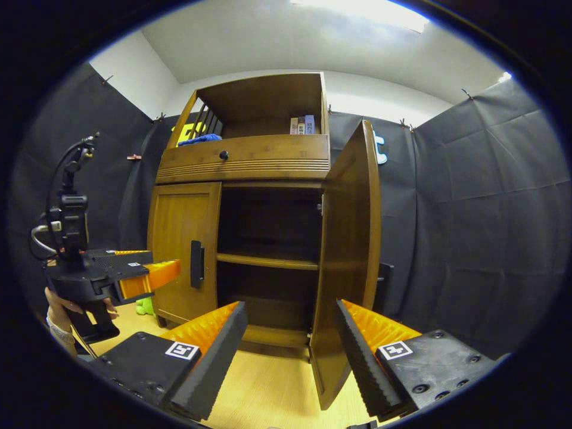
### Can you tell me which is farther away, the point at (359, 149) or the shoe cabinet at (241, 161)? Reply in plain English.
Seen from the camera, of the point at (359, 149) and the shoe cabinet at (241, 161) the further one is the shoe cabinet at (241, 161).

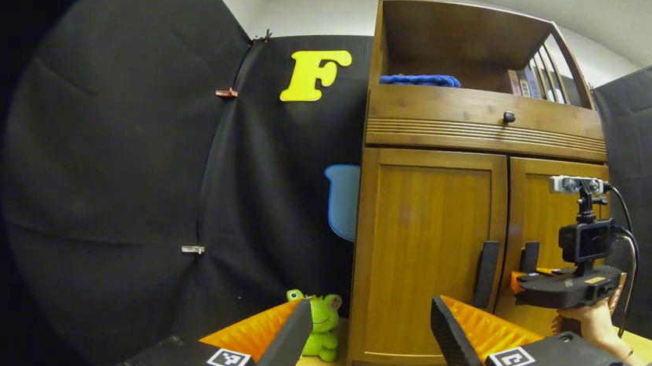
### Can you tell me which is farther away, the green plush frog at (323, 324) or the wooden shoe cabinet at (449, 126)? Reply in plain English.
Seen from the camera, of the green plush frog at (323, 324) and the wooden shoe cabinet at (449, 126) the further one is the green plush frog.

